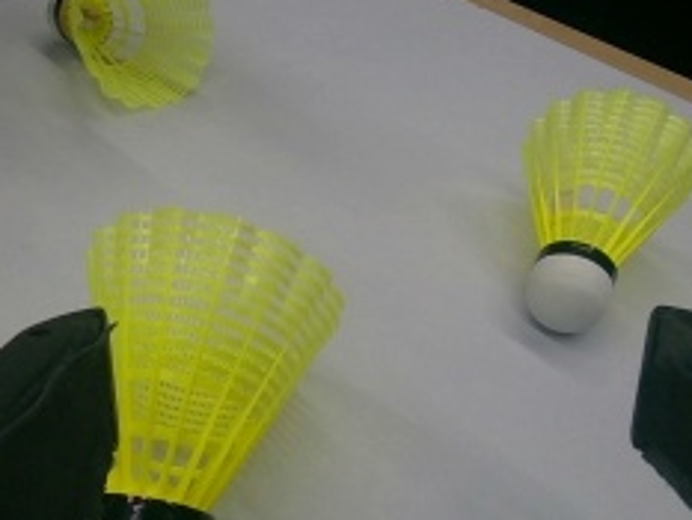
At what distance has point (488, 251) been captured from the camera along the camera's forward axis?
249mm

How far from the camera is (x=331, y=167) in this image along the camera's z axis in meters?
0.273

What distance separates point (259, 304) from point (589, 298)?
0.115 m

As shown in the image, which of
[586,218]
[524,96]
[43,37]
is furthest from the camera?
[524,96]

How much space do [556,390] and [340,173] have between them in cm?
12.4

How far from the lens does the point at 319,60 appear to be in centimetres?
35.1

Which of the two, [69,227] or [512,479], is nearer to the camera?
[512,479]

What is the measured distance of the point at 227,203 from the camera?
24.3 centimetres

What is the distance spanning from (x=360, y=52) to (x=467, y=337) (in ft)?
0.702

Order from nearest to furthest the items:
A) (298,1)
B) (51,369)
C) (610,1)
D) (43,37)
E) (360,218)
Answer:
(51,369)
(360,218)
(43,37)
(298,1)
(610,1)

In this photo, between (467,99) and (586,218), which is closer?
(586,218)

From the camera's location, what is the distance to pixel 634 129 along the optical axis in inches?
8.84

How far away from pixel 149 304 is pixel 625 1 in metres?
1.656

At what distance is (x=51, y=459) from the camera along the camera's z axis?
0.220 ft

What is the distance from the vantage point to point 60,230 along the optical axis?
21.6 centimetres

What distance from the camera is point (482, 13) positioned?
45.1 cm

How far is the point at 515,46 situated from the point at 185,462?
0.365 m

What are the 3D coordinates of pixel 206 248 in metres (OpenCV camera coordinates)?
(-0.030, -0.002, 0.137)

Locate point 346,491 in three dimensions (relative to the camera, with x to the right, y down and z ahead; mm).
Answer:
(0, 59, 162)

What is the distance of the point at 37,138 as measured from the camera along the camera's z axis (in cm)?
25.4

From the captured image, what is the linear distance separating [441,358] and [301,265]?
77mm

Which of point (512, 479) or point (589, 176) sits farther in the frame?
point (589, 176)

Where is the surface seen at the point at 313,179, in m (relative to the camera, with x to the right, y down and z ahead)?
(-0.014, -0.032, 0.265)
